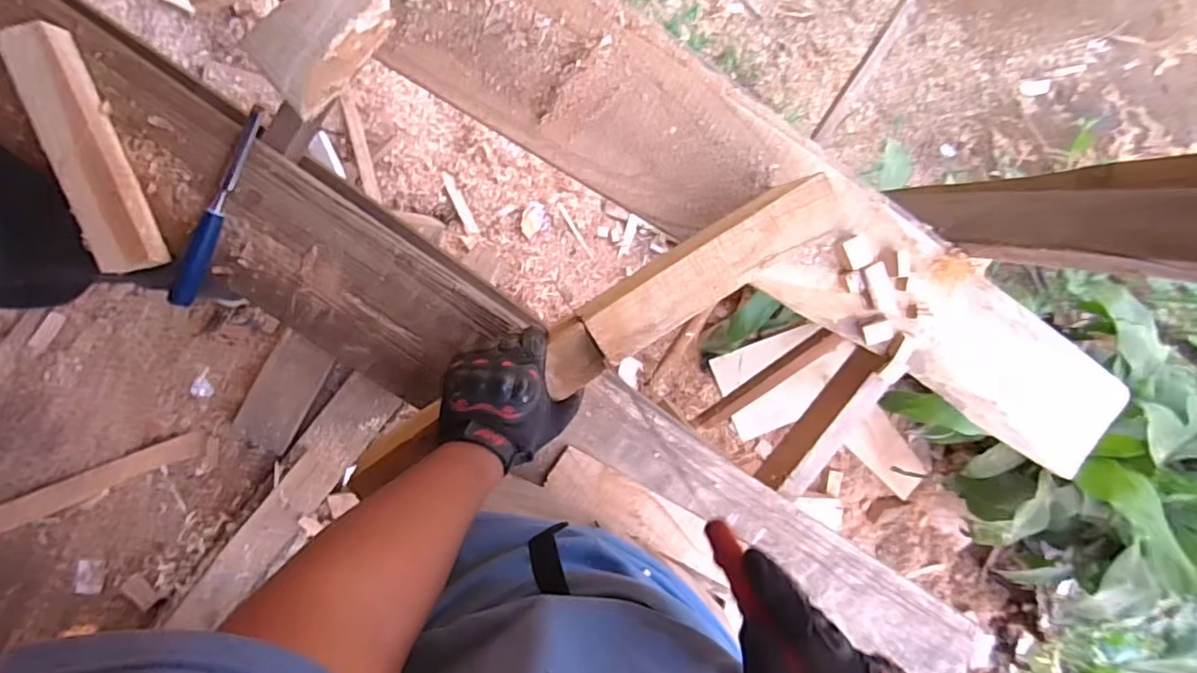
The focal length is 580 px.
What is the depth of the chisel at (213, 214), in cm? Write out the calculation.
Endpoints: (261, 107), (179, 306)
Real size ~ 22.7 cm
Apparent size = sqrt((261 - 179)**2 + (306 - 107)**2) = 215 px
Distance from the camera = focal length * real size / apparent size = 580 * 22.7 / 215 = 61.2 cm
